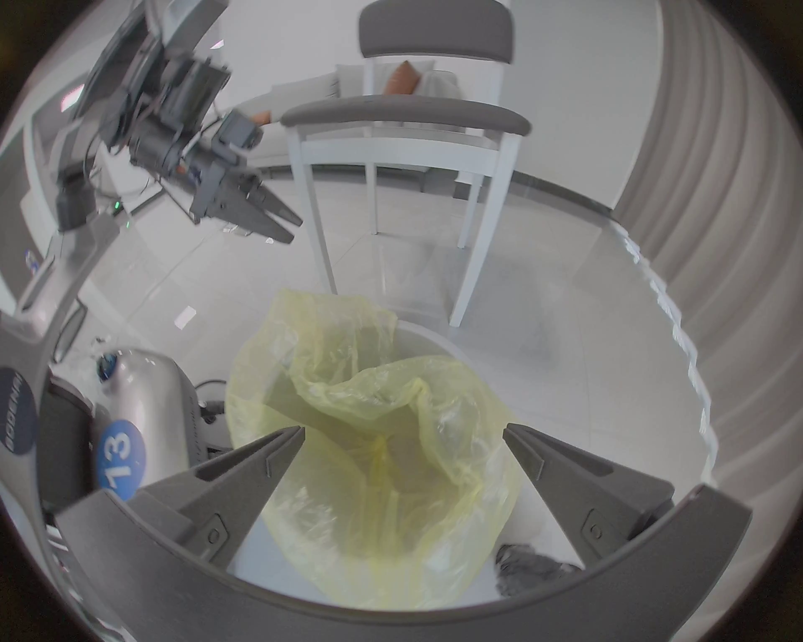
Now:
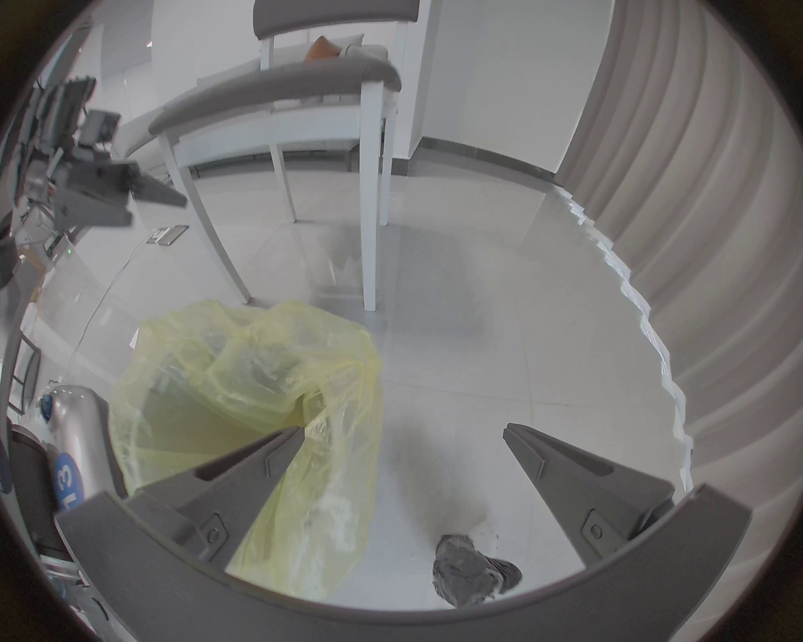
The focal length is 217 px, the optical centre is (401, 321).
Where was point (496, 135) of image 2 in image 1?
[557, 167]
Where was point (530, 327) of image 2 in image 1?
[590, 358]
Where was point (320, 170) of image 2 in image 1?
[393, 187]
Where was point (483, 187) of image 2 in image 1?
[546, 219]
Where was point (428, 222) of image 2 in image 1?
[499, 249]
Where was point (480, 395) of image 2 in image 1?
[547, 414]
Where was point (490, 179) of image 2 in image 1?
[552, 211]
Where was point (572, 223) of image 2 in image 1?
[628, 261]
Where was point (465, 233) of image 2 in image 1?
[533, 263]
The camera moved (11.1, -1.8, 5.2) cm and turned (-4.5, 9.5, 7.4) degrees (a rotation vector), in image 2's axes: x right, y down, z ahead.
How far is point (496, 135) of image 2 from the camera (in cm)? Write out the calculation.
Same point in image 1: (557, 167)
Lens distortion: too large to triangulate
Depth: about 123.1 cm
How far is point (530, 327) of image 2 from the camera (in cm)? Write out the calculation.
Same point in image 1: (590, 358)
Lens distortion: too large to triangulate
Depth: about 52.7 cm
